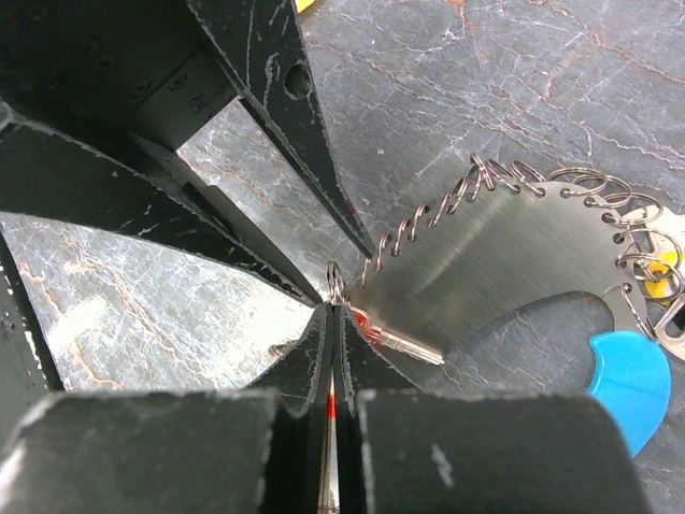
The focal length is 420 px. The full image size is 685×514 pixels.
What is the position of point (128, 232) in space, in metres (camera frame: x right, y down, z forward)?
(-0.054, -0.006, 0.105)

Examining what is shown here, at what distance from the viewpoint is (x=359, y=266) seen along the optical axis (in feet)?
0.654

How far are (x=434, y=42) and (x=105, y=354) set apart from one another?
0.791ft

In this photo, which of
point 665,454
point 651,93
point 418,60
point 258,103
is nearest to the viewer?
point 258,103

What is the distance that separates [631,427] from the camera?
6.12 inches

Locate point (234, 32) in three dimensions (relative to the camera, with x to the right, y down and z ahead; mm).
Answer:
(-21, -44, 82)

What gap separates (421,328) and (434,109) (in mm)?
106

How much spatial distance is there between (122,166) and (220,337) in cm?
13.7

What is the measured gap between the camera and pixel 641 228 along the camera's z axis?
0.559ft

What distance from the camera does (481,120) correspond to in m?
0.197

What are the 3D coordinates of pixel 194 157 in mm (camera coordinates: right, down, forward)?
(-84, -56, 237)

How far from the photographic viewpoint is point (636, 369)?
0.520 ft

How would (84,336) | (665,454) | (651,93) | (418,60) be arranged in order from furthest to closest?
(84,336), (418,60), (651,93), (665,454)

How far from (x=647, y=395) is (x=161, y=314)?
22.3cm

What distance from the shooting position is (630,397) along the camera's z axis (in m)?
0.157

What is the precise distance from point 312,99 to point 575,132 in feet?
0.443

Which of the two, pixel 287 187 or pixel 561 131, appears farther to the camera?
pixel 287 187

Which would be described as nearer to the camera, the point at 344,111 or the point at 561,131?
the point at 561,131

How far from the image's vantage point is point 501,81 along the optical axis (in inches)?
7.80

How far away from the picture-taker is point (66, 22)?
0.073m

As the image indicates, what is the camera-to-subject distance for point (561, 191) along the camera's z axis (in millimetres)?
176

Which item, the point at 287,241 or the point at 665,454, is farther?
the point at 287,241

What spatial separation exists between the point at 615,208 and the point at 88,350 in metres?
0.273
